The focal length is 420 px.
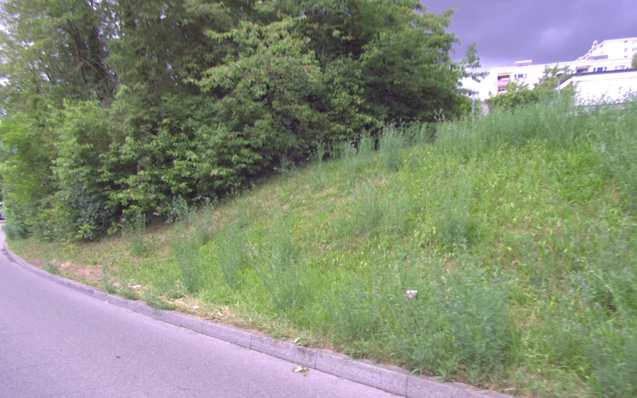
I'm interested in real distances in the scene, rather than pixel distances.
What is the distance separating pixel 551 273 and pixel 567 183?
182cm

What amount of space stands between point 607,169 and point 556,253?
5.60 ft

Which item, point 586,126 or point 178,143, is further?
point 178,143

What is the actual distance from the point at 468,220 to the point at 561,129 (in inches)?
128

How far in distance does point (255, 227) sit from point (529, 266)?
5.43 meters

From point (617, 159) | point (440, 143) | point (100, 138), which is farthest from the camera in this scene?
point (100, 138)

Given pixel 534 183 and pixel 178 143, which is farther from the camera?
pixel 178 143

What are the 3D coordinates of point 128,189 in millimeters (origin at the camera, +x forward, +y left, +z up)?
(12905, 5759, 268)

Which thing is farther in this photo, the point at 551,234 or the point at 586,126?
the point at 586,126

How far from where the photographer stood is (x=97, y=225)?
12.2m

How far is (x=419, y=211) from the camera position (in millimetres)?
6496

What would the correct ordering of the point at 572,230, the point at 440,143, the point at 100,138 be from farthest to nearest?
the point at 100,138, the point at 440,143, the point at 572,230

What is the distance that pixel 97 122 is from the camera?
11335 millimetres

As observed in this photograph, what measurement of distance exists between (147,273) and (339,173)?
176 inches

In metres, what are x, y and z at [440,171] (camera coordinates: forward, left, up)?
(7.40, -2.12, 0.46)

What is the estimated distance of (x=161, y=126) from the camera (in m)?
11.5

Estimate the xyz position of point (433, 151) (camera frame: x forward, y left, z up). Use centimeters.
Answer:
(852, -231, 92)

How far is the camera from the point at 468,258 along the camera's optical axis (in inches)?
168

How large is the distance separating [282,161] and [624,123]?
8.30m

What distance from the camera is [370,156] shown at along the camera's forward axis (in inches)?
402

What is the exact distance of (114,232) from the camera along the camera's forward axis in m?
11.8

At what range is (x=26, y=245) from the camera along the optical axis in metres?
17.7

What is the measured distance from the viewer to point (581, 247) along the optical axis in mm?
4417
